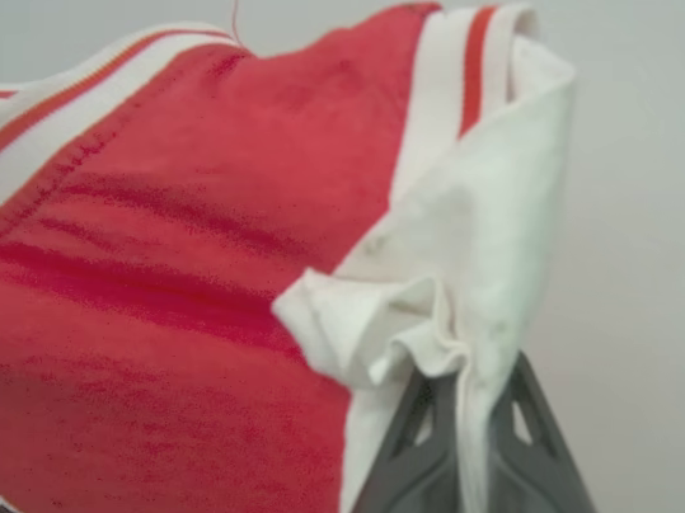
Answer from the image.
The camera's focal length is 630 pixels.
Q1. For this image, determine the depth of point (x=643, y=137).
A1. 28.1 centimetres

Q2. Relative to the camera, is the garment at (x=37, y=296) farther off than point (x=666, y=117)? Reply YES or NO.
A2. NO

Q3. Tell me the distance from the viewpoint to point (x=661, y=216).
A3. 28.7 centimetres

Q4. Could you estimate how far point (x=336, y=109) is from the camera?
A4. 12.7 centimetres

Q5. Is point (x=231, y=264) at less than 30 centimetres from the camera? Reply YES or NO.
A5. YES

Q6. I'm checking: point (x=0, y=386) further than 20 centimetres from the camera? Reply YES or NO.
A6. NO

